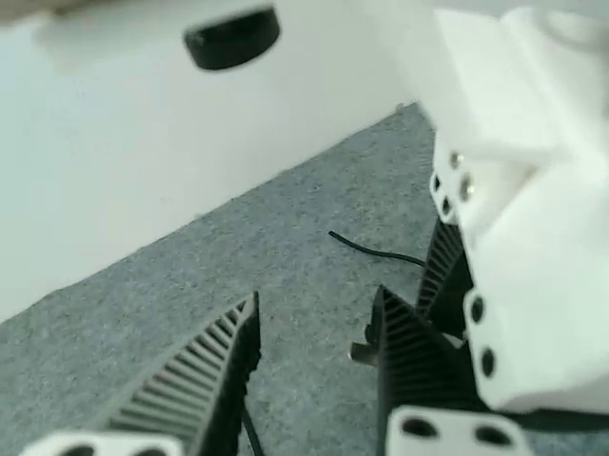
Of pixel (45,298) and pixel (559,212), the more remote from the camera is pixel (45,298).
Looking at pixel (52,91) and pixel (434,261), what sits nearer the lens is pixel (434,261).
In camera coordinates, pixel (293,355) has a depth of 35 centimetres.
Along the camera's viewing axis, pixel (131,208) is 48 centimetres out.
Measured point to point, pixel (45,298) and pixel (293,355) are 31 centimetres apart.
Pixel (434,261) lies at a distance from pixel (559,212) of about 7 centimetres.
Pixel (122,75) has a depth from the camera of 41 centimetres.
